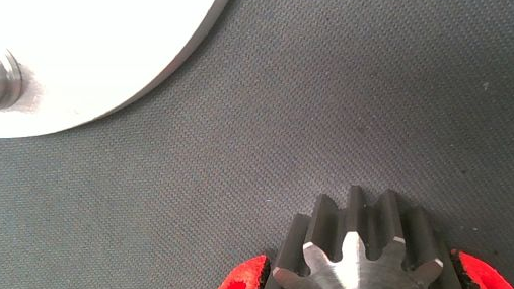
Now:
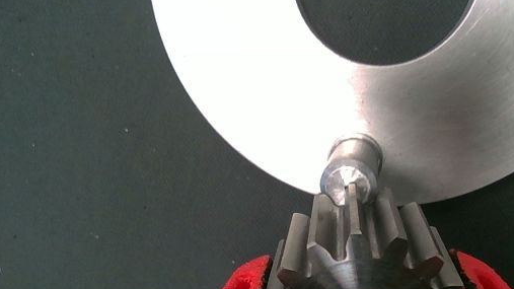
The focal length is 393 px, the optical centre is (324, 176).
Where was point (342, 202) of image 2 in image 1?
moved
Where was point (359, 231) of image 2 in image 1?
moved
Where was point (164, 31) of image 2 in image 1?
out of view
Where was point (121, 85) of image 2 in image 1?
out of view
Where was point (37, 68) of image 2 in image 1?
out of view
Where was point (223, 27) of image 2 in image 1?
out of view
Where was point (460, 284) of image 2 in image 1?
on the gripper
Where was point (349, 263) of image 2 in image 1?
moved
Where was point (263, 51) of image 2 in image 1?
out of view
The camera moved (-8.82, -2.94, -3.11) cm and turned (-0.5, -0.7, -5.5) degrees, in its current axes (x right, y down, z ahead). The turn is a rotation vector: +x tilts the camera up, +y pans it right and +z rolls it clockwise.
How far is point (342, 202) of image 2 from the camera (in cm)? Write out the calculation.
In image 1: it moved, so can't triangulate
Depth by eye ≈ 9.5 cm
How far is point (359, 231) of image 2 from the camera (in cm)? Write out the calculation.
In image 1: it moved, so can't triangulate
Depth by eye ≈ 7.7 cm
